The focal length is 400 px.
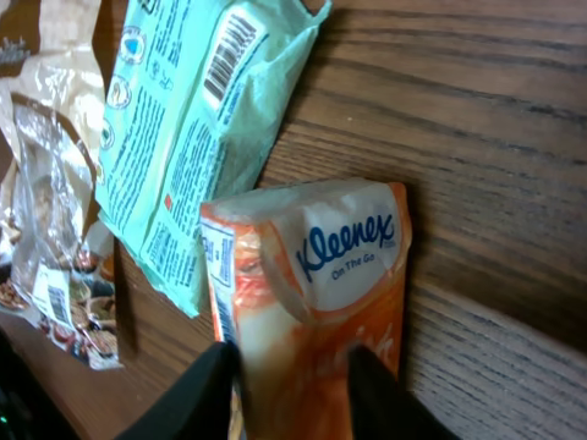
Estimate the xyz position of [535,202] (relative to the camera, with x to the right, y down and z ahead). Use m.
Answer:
(0.056, -0.004, 0.091)

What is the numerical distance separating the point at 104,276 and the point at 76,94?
9.9 cm

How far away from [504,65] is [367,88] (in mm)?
35

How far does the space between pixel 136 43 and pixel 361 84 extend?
0.283ft

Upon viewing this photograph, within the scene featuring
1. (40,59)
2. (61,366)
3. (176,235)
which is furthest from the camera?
(61,366)

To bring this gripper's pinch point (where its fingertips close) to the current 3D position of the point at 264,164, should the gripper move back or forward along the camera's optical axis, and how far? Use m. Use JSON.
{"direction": "forward", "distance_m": 0.048}

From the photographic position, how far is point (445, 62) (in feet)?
0.32

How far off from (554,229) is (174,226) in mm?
119

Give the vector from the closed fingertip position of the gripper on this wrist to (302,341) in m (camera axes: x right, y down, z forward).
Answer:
(0.002, -0.009, -0.011)

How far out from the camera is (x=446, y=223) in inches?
4.16

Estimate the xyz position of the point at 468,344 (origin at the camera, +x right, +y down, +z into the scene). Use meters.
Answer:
(0.048, 0.034, 0.109)

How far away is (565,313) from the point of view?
0.302ft

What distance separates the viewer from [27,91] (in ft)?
0.67

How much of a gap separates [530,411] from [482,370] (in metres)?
0.01

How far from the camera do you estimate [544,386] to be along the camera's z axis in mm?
99

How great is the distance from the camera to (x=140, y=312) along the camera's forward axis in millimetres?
230

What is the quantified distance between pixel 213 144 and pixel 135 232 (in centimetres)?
6.7

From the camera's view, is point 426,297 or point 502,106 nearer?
point 502,106

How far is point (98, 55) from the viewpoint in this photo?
0.19 meters

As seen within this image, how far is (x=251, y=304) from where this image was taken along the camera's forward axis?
0.265ft

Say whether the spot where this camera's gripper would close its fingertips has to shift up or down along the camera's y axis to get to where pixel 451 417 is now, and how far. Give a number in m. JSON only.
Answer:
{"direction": "down", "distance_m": 0.024}

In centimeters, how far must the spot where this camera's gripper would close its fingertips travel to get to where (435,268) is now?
4.7

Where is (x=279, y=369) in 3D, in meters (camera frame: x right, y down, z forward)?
(-0.003, 0.031, 0.083)

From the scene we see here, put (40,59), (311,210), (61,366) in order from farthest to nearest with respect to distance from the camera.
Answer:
(61,366), (40,59), (311,210)

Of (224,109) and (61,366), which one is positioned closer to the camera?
(224,109)

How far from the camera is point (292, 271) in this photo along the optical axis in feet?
0.27

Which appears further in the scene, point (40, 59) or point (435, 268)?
point (40, 59)
